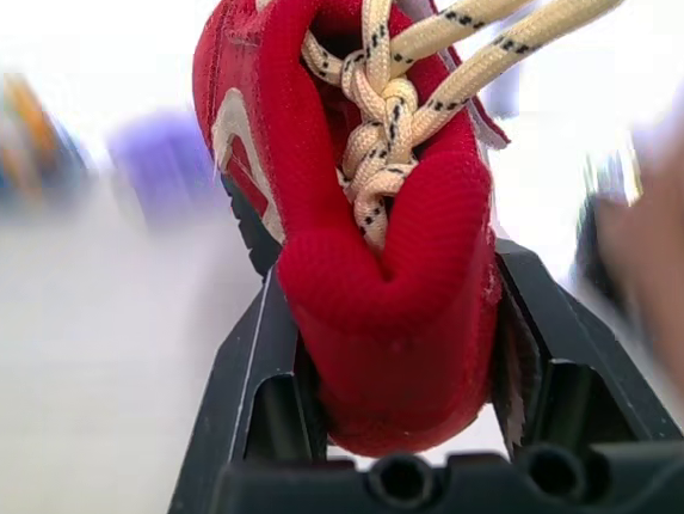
The point at column 251, row 12 lies at roughly 8.0 cm from the camera.
The estimated depth of the point at column 312, row 170 from the camera is 6.3 cm.
distance from the small red shoe near column 383, row 257 to the point at column 312, row 170 is roughly 1.5 cm
distance from the point at column 362, row 55 to the point at column 313, row 423 is roughly 5.3 cm
Between the point at column 449, row 20 and the point at column 275, row 188, the distance is 3.2 cm.
The distance from the camera to the small red shoe near column 383, row 257 is 6.2 cm.
